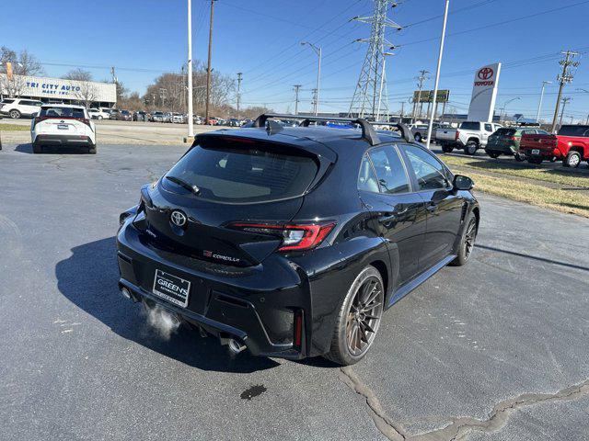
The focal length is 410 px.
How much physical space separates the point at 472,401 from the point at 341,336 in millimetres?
949

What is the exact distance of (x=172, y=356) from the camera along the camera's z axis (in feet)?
9.62

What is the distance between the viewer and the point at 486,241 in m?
6.45

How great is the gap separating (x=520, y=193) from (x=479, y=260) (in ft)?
23.4

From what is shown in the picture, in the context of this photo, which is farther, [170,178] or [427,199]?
[427,199]

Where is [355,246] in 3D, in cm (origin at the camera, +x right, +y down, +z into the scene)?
(40, 17, 270)

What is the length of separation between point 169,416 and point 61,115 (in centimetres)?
1296

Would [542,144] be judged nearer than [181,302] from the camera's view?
No

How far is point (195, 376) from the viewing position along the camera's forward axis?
273 cm

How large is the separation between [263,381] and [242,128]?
2119 millimetres

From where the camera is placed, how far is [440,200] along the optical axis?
13.4 feet

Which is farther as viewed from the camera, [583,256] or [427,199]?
[583,256]

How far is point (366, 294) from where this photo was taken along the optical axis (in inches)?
116

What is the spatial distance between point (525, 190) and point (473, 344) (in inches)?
406

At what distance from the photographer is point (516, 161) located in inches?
864

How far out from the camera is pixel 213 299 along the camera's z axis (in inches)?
97.4

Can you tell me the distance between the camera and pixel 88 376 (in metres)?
2.65

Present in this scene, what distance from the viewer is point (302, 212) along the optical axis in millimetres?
2488

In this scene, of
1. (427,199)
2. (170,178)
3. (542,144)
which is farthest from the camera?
(542,144)

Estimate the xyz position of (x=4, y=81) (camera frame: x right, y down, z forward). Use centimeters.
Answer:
(-4705, -2259, 6644)

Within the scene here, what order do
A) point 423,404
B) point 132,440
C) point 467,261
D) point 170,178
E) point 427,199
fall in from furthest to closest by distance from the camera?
point 467,261 > point 427,199 > point 170,178 > point 423,404 > point 132,440

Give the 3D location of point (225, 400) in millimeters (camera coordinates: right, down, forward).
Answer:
(-422, 1107, 2523)

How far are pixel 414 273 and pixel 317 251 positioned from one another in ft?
5.38
